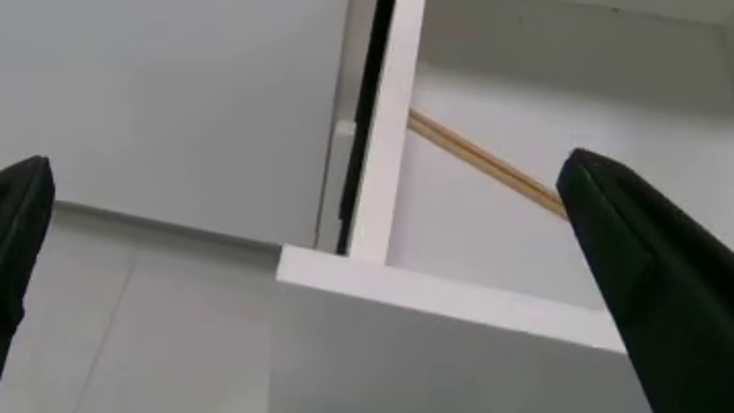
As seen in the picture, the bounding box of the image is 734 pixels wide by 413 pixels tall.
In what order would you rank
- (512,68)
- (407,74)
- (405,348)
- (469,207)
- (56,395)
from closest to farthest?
(405,348) → (407,74) → (469,207) → (512,68) → (56,395)

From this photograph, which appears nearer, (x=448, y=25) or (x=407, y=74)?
(x=407, y=74)

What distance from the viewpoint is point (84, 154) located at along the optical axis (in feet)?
2.224

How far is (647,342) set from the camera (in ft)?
0.366

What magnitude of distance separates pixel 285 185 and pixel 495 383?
0.384 m

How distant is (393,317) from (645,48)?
1.574 ft

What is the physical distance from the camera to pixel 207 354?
812 mm

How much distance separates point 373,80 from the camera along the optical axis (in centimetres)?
54.6

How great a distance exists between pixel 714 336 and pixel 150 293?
83.0cm

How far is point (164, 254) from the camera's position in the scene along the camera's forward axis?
885 mm

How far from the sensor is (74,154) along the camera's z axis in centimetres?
68.1

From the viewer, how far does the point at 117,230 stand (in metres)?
0.898

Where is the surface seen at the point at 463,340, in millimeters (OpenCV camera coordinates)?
(40, 57, 294)

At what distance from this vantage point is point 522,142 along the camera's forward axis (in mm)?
567

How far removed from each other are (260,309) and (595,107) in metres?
0.474

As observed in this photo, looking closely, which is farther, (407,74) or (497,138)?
(497,138)

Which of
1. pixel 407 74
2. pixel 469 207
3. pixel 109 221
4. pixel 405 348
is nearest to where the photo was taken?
pixel 405 348

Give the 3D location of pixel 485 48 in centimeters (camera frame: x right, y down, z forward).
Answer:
(10.4, -14.4, 62.5)

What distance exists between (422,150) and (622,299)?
17.17 inches

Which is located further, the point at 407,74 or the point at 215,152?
the point at 215,152

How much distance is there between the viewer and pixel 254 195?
686 millimetres

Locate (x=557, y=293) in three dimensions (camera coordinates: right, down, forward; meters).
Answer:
(0.130, 0.061, 0.490)

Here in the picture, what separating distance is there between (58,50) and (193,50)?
135 millimetres
